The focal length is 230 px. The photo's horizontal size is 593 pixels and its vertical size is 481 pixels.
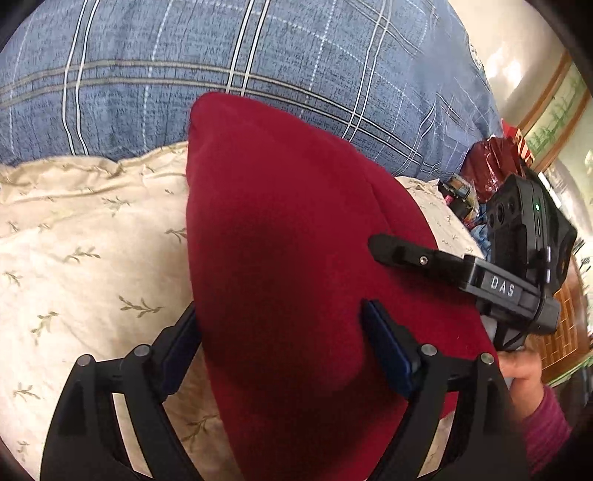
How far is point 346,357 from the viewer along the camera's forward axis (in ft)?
0.298

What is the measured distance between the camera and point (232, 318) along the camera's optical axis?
3.75 inches

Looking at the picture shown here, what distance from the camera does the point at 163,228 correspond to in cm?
13.7

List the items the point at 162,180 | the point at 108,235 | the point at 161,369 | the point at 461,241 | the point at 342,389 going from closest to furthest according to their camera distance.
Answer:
the point at 161,369
the point at 342,389
the point at 108,235
the point at 162,180
the point at 461,241

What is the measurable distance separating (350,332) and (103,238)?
0.154 metres

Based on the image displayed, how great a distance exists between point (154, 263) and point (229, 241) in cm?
5.8

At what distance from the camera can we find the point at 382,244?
0.428ft

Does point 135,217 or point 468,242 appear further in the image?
point 468,242

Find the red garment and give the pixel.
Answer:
(289, 237)

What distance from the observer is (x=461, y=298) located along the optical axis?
4.64 inches

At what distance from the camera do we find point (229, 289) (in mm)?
98

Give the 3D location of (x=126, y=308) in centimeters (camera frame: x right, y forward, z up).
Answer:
(-8.8, 10.1, -3.7)

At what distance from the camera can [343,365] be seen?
8.9 centimetres

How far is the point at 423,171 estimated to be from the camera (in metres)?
0.388

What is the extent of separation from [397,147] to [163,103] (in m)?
0.324

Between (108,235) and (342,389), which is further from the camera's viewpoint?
(108,235)

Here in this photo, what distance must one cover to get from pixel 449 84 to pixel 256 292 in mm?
501

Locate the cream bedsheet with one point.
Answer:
(74,229)

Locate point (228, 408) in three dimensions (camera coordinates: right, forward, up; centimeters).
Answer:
(-2.7, 8.4, -7.8)

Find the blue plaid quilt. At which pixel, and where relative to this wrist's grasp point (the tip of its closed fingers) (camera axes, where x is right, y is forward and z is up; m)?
(185, 74), offset (-0.082, 0.007, 0.174)
